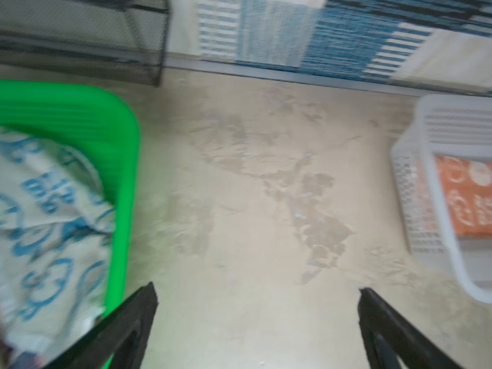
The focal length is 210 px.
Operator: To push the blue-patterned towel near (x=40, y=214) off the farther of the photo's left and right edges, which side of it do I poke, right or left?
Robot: Left.
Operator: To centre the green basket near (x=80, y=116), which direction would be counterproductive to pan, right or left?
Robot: Right.
